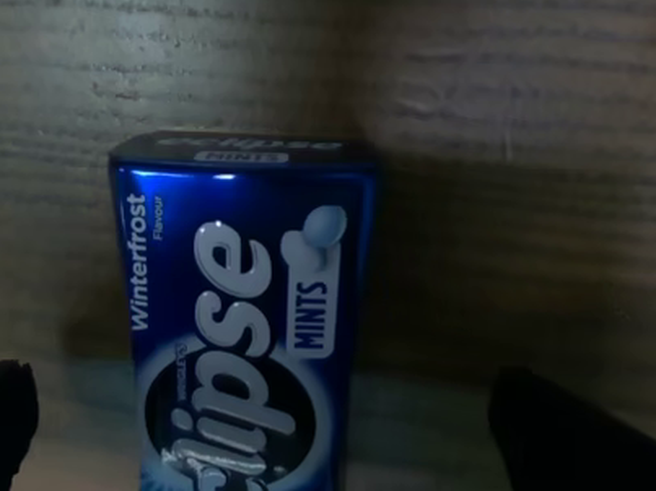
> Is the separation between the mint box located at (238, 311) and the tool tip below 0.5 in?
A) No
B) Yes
A)
